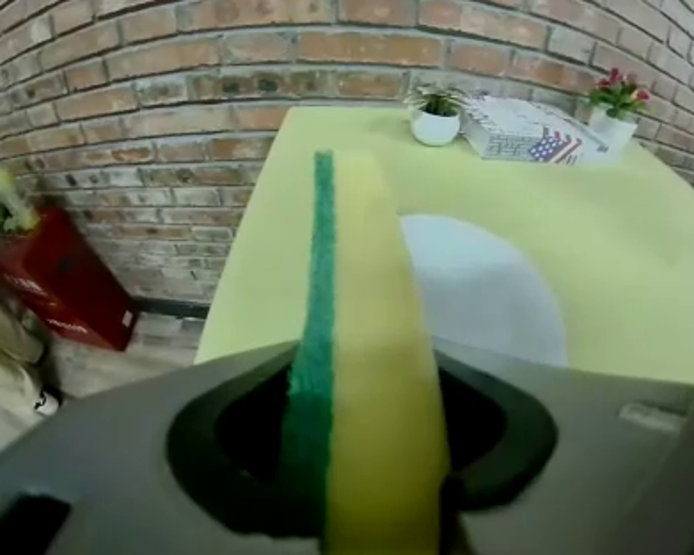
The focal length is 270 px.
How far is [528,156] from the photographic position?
28.8cm

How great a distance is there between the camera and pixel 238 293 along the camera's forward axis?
0.571 ft

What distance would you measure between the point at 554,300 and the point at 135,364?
1214mm

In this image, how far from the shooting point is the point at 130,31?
0.24 meters

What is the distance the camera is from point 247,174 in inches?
19.40

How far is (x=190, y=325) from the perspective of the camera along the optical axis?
975 millimetres

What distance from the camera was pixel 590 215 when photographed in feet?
0.76

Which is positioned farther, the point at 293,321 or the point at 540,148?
the point at 540,148

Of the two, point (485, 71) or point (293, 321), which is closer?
point (293, 321)

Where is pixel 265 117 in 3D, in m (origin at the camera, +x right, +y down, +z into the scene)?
(-0.146, -0.273, 0.399)

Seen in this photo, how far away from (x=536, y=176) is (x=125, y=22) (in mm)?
671

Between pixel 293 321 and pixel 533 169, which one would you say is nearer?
pixel 293 321

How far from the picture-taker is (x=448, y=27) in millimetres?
280

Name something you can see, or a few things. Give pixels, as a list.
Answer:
- cloth [368, 344]

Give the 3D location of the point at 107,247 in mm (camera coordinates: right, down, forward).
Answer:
(-746, -54, 674)

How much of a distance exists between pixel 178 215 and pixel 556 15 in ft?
2.94

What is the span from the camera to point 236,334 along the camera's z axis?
6.21 inches

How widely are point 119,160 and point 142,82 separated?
0.675ft
